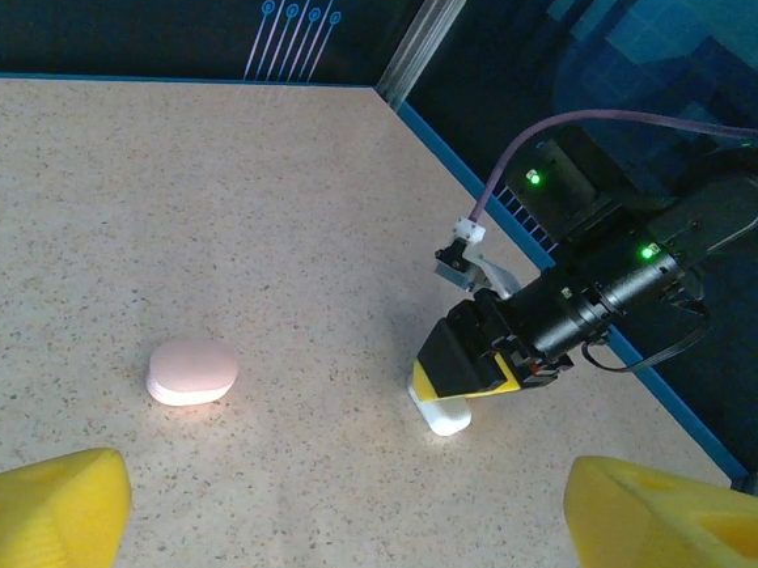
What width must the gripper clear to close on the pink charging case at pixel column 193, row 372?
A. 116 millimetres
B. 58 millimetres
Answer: B
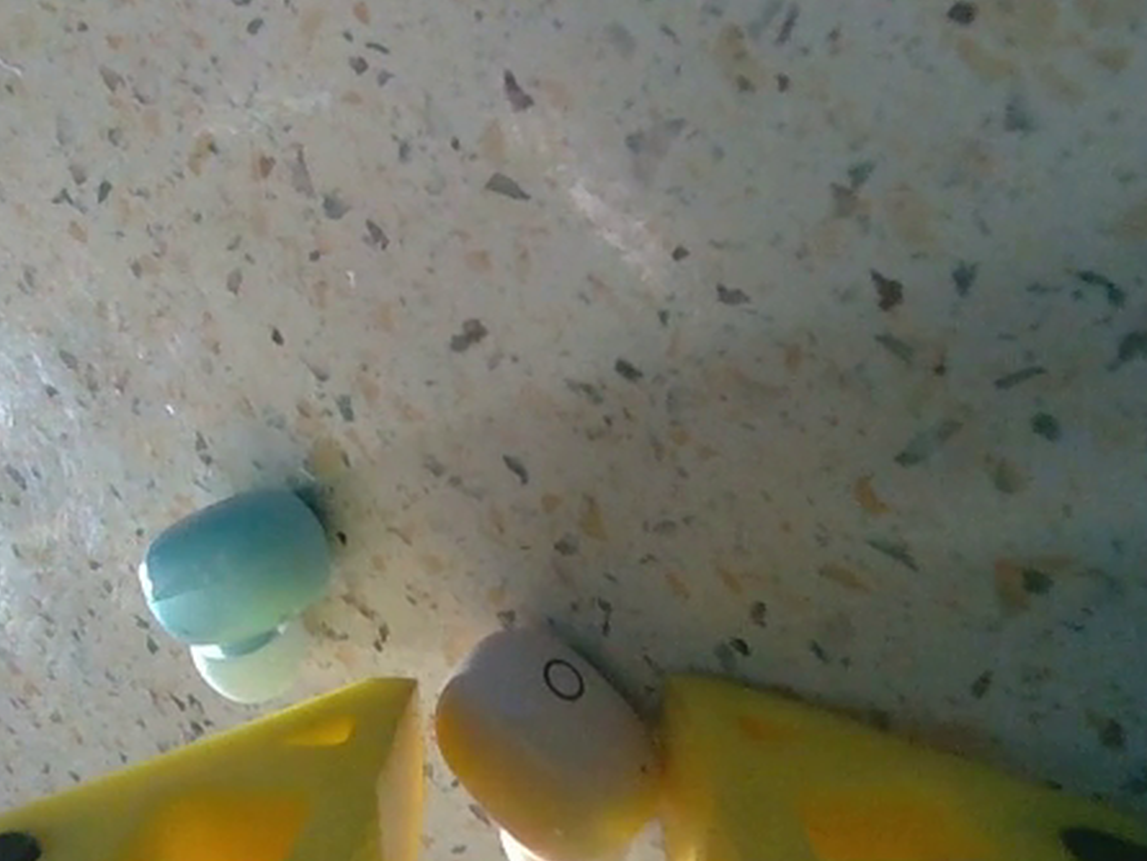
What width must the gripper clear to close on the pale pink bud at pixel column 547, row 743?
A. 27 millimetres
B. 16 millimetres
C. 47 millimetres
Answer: B
